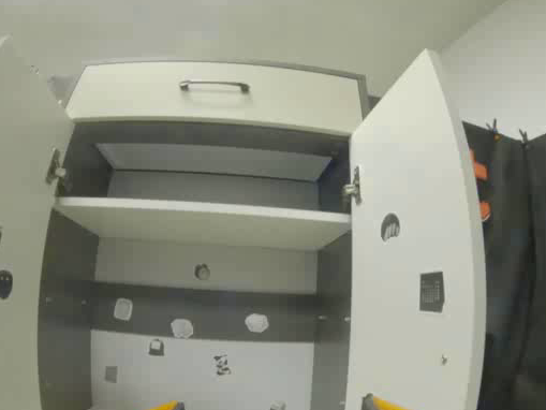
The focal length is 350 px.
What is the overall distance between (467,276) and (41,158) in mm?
575

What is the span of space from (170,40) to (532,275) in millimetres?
2801

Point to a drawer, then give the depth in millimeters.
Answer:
(217, 91), 595 millimeters

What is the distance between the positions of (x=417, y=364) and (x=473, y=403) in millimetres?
89

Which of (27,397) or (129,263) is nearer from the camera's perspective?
(27,397)

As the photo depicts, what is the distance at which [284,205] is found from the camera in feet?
2.725

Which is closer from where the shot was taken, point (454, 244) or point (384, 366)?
point (454, 244)

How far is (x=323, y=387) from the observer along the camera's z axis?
0.605 m

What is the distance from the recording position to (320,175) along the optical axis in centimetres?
80.7

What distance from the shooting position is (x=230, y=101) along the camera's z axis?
0.591 metres

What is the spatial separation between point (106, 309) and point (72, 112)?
19.12 inches

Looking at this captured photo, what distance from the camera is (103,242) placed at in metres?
0.726

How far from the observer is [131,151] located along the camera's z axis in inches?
27.27

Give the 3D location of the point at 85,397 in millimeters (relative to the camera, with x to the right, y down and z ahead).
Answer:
(-411, 447, 544)

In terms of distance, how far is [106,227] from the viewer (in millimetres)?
645

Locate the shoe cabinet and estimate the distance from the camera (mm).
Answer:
[211,297], 728 mm

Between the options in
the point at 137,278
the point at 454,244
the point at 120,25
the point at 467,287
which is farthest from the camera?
the point at 120,25

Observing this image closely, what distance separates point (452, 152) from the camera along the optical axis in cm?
30.3

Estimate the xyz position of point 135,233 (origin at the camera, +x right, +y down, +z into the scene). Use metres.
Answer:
(-0.295, 0.062, 0.695)
